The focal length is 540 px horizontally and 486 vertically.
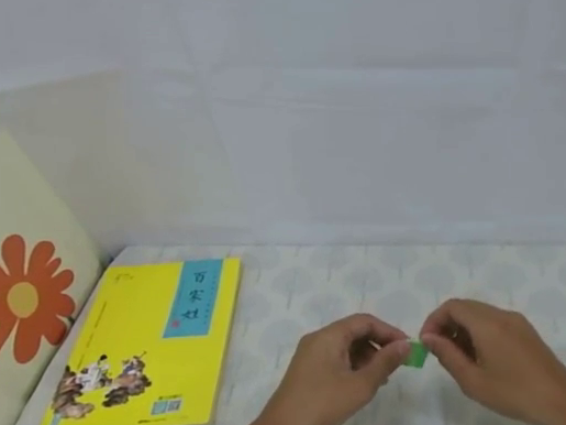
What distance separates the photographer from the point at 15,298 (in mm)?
620

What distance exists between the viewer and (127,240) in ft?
2.467

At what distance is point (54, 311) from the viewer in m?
0.672

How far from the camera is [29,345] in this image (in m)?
0.631

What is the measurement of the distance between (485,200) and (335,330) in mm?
310

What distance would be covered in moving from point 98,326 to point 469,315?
436mm

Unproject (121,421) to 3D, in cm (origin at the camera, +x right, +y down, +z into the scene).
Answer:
(-15.4, 22.4, 55.4)

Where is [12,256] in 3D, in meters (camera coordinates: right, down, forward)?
(-0.265, 0.052, 0.619)

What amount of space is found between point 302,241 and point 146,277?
0.192 metres

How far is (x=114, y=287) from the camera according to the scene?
2.294 feet

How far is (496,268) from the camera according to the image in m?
0.630

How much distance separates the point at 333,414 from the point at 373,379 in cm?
4.2

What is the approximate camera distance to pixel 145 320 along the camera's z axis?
648mm

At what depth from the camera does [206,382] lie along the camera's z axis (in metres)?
0.563

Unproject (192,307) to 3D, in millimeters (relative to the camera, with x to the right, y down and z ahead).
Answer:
(-102, 122, 652)

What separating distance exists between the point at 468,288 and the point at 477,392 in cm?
26.1

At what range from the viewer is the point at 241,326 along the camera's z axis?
63.2 cm
